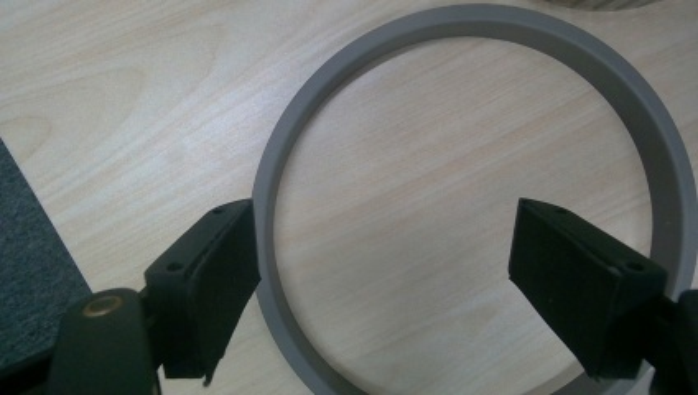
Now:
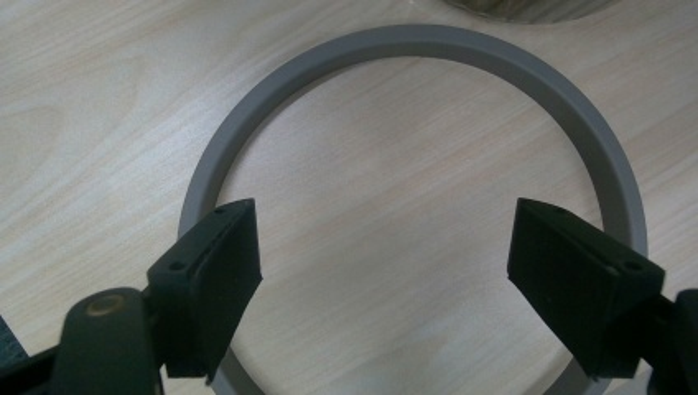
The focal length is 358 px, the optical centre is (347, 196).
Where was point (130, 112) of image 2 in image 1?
[208, 77]
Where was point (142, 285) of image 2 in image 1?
hidden
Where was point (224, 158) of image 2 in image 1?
[298, 124]
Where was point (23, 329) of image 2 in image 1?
[96, 279]
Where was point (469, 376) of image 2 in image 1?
[517, 347]
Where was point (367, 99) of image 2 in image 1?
[433, 75]
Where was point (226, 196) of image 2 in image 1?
[294, 162]
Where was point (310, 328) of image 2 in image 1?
[367, 293]
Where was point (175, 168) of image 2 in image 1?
[247, 132]
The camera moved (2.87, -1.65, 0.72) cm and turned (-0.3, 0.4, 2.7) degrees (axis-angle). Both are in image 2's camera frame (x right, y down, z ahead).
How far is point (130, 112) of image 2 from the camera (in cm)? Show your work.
Match in image 1: (208, 77)
Lens distortion: small
Without the rotation = (208, 77) rotated by (0.3, -0.4, -2.7) degrees = (199, 81)
Disparity in x = 199 - 130 = 69 px
Pixels from centre = 199 - 347 = -148 px
Depth = (focal length · move right - pixels from centre · move ahead) / disparity = (358 · 2.87 - (-148) · 0.72) / 69 = (1027.46 - (-106.56)) / 69 = 1134.02 / 69 = 16.4 cm
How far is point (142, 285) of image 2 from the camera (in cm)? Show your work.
Match in image 1: hidden, so can't triangulate
Depth by eye ≈ 16.4 cm
